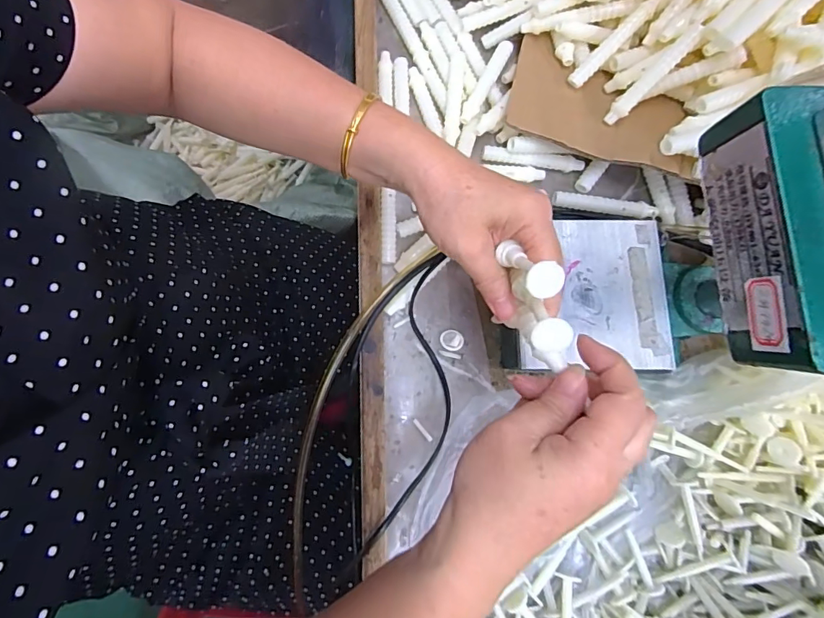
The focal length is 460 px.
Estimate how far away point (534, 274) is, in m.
0.24
